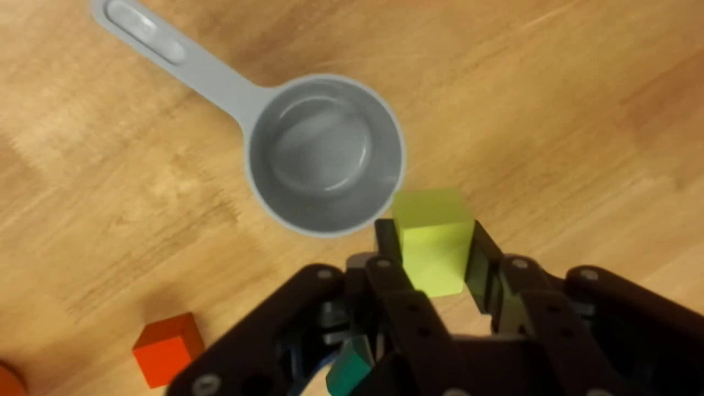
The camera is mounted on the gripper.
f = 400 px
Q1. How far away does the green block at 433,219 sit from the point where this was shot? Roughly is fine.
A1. The camera is 15cm from the green block at 433,219.

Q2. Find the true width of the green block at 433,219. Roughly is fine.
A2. Looks like 3cm.

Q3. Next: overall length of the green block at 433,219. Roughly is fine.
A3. 4cm.

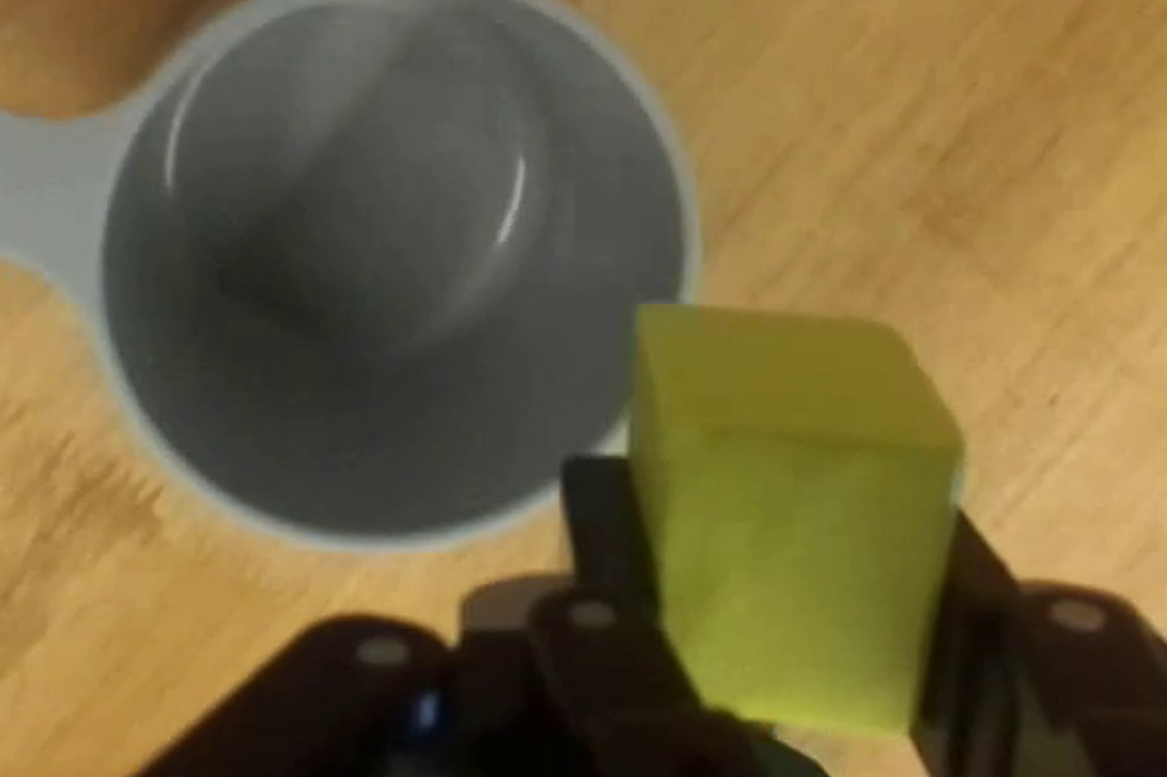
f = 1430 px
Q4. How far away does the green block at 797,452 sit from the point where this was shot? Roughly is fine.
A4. The camera is 14cm from the green block at 797,452.

